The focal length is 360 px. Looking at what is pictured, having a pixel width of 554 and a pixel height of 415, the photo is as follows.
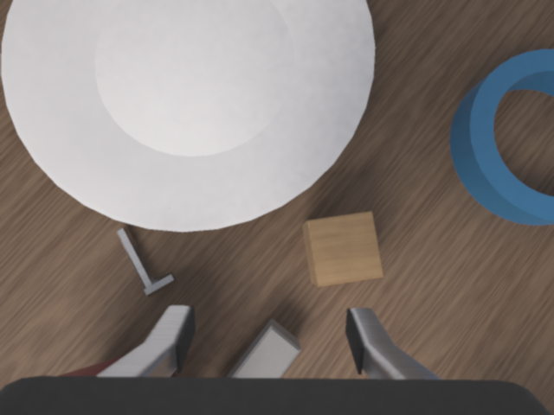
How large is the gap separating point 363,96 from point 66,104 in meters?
0.18

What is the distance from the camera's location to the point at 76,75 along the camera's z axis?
22.6cm

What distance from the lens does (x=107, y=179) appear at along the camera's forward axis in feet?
0.69

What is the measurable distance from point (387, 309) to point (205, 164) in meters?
0.14

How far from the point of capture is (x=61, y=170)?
20.7 centimetres

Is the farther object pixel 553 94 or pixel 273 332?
pixel 553 94

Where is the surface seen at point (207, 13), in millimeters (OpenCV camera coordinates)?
(-46, -127, 236)

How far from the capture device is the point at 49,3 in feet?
0.74

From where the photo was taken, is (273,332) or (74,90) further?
(74,90)

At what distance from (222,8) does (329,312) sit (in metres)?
0.21

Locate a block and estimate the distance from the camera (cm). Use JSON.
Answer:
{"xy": [267, 354], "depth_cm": 18.9}

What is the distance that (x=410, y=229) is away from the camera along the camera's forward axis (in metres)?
0.22

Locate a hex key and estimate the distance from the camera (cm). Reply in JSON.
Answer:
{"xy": [143, 266], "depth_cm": 21.3}

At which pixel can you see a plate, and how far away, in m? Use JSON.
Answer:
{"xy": [186, 101], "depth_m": 0.228}

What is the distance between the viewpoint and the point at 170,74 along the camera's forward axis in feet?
0.76

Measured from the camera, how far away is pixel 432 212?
22.5 cm

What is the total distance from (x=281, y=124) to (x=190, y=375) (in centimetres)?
16.1

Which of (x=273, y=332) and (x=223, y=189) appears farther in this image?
(x=223, y=189)

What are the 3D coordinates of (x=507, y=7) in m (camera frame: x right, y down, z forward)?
(0.156, -0.135, 0.243)

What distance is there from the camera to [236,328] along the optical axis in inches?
8.46
